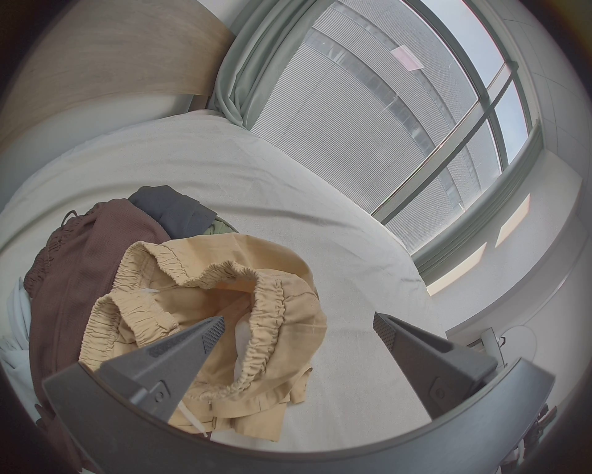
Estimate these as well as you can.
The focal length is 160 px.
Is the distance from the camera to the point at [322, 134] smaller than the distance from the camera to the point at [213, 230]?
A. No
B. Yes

A

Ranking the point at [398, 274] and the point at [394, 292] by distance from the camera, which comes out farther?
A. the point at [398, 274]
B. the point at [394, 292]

A

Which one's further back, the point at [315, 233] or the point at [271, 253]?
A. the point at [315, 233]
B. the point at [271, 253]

A

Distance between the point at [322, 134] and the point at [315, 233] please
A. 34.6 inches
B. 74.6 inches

A

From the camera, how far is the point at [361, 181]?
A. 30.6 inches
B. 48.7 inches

B

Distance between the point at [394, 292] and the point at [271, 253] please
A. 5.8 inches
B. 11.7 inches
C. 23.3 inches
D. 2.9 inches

C

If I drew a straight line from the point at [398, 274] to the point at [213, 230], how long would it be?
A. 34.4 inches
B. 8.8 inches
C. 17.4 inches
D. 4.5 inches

A

